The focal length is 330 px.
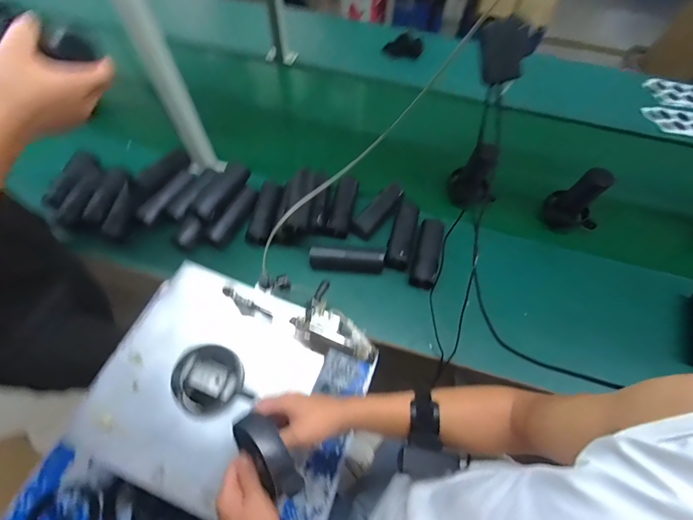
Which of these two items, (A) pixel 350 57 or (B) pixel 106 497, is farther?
(A) pixel 350 57

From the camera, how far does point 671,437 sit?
0.192 metres

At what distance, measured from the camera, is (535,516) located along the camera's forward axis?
9.35 inches

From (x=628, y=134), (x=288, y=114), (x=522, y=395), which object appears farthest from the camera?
(x=288, y=114)

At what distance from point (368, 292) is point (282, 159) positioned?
1.077 metres

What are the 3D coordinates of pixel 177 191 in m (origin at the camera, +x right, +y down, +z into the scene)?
(-0.410, -0.166, 0.808)

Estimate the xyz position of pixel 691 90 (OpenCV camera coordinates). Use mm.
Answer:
(1149, -564, 1110)

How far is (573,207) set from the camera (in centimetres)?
80.0

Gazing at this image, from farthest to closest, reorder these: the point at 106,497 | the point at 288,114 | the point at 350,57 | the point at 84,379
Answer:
1. the point at 288,114
2. the point at 350,57
3. the point at 84,379
4. the point at 106,497

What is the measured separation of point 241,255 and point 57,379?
42.9 cm

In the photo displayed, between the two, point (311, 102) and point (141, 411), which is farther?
point (311, 102)

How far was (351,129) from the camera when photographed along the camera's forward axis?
4.400 feet

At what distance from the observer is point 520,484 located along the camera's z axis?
269 millimetres

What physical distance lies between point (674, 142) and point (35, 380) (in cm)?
175.0

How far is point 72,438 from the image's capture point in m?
0.460

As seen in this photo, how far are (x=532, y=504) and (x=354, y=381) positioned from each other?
431mm

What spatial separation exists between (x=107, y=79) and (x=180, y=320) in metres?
0.362

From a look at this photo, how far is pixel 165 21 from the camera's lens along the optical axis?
5.325ft

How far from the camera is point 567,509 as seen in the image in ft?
0.718

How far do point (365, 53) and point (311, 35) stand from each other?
209mm

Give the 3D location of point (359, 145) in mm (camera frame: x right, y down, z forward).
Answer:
(55, -470, 1365)

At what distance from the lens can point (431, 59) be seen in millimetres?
1122

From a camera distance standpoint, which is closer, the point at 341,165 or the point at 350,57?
the point at 350,57
